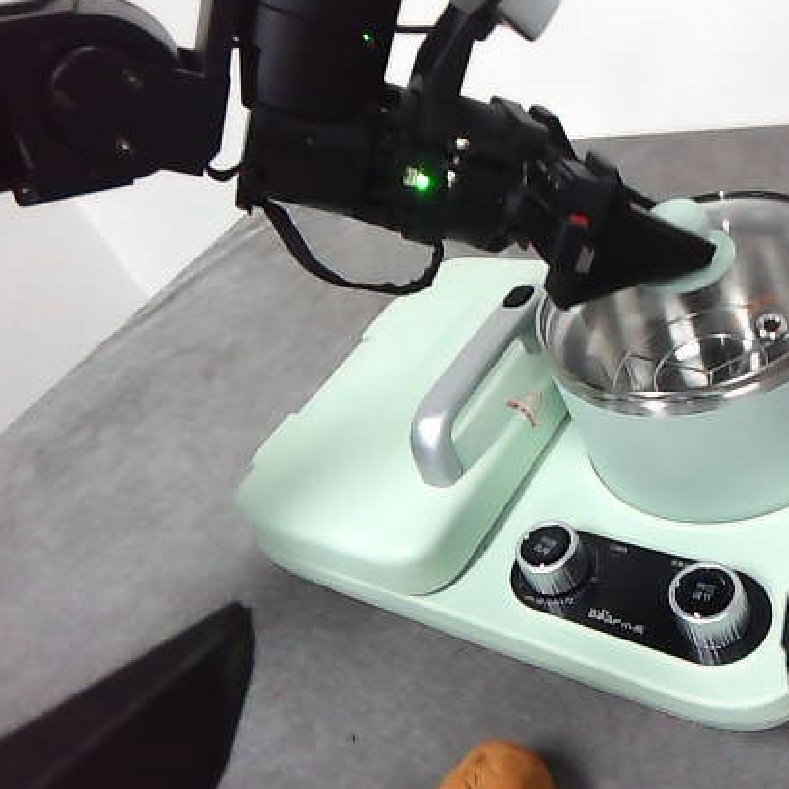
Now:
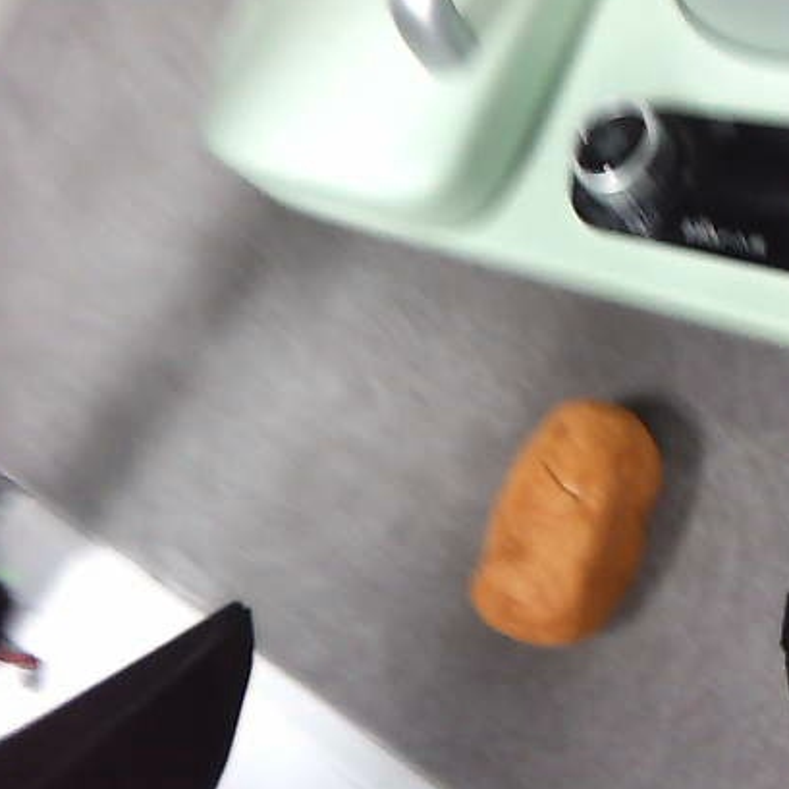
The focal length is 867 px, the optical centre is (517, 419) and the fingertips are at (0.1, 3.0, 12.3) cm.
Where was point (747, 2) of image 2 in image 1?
[641, 474]
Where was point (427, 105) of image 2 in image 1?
[420, 506]
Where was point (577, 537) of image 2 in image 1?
out of view
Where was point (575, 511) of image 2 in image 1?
out of view
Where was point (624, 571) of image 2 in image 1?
out of view
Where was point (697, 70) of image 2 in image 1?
[606, 511]
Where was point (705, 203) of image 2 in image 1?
[604, 595]
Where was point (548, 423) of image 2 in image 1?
[471, 754]
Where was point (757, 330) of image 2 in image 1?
[631, 689]
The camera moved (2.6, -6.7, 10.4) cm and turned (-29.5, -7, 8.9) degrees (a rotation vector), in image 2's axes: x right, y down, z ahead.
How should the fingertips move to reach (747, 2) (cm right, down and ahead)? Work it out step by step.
In image 1: (641, 474)
Lens distortion: too large to triangulate
Estimated depth ≈ 27.3 cm
Right of the camera = (x − centre x) × depth / focal length = (747 − 517) × 27.3 / 867 = 7.2 cm
Down from the camera = (y − centre y) × depth / focal length = (2 − 419) × 27.3 / 867 = -13.1 cm
Offset = (right, down, depth) − fingertips = (7.2, -13.1, 27.3) − (0.1, 3.0, 12.3) = (7.1, -16.1, 15.0) cm
If I closed now, would that point be between the fingertips? no
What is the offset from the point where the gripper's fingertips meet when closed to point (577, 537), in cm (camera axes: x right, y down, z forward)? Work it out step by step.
In image 1: out of view, so can't triangulate
Estimated depth ≈ 30.0 cm
Right of the camera = (x − centre x) × depth / focal length = (577 − 517) × 30.0 / 867 = 2.1 cm
Down from the camera = (y − centre y) × depth / focal length = (537 − 419) × 30.0 / 867 = 4.1 cm
Offset = (right, down, depth) − fingertips = (2.1, 4.1, 30.0) − (0.1, 3.0, 12.3) = (2.0, 1.1, 17.7) cm
If I closed now, would that point be between the fingertips? no
